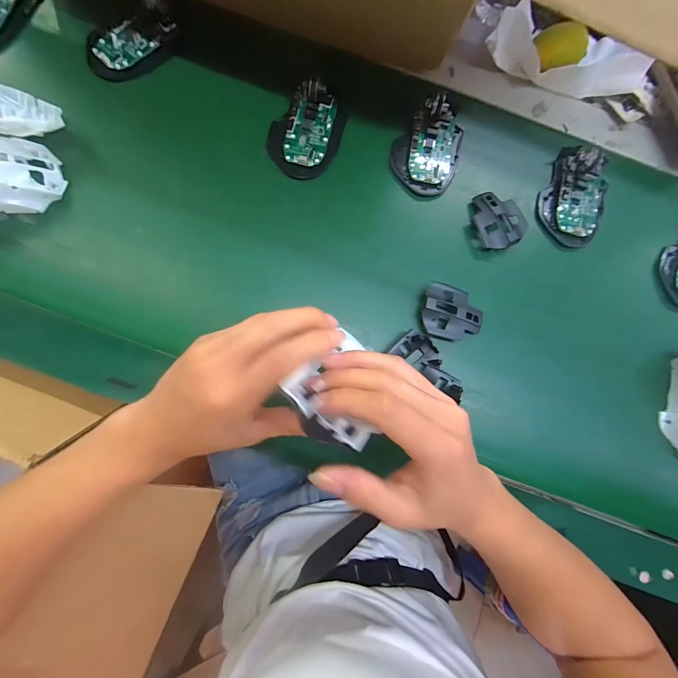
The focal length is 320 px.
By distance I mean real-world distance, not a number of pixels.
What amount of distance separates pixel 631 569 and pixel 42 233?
66.1cm

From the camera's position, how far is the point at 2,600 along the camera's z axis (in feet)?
0.66

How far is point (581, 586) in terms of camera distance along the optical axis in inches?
9.79

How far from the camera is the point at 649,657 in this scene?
0.792 ft

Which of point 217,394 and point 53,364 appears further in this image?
point 53,364

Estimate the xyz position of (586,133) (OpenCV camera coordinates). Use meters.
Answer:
(0.296, -0.246, 0.380)

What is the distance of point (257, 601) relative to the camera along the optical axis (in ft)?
1.18

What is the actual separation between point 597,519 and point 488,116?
1.458 ft

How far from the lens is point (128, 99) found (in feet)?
1.16

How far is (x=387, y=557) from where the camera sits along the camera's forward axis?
376mm

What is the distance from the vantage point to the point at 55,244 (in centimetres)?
31.5

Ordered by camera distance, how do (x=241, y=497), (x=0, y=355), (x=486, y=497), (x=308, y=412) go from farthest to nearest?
(x=241, y=497) > (x=0, y=355) > (x=486, y=497) > (x=308, y=412)

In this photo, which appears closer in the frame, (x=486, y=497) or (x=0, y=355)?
(x=486, y=497)

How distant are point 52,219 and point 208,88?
22.9cm

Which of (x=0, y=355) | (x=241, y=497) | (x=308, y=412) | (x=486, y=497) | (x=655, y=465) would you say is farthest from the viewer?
(x=241, y=497)

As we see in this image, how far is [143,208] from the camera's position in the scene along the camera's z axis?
33.4 centimetres

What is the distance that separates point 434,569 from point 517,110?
1.854ft

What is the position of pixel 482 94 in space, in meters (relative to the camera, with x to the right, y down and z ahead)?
(0.170, -0.290, 0.376)

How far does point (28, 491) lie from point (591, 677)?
16.56 inches

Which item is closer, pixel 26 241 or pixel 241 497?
pixel 26 241

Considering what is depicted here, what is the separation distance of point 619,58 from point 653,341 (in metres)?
0.31

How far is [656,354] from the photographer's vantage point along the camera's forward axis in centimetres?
35.5

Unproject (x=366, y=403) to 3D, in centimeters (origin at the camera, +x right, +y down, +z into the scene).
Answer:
(1.5, 3.5, 17.3)
